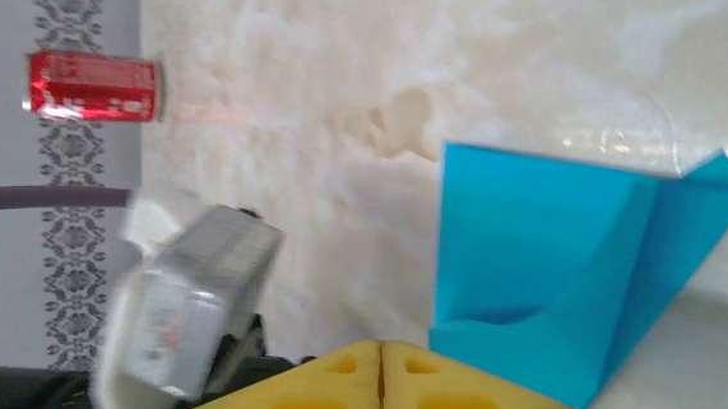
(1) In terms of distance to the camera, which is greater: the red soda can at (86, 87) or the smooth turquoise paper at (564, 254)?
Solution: The red soda can.
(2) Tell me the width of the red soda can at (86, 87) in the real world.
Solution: Roughly 6.2cm.
